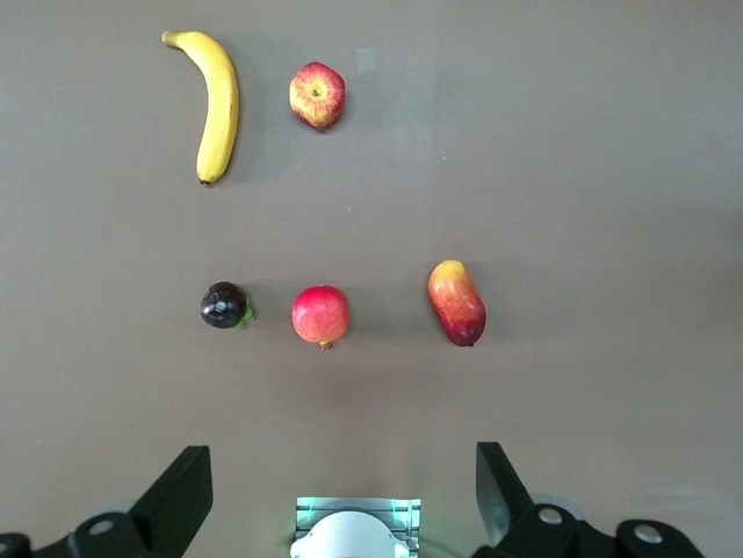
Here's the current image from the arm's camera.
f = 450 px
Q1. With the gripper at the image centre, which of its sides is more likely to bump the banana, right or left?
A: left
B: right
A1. A

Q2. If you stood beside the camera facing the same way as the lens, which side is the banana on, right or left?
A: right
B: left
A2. B

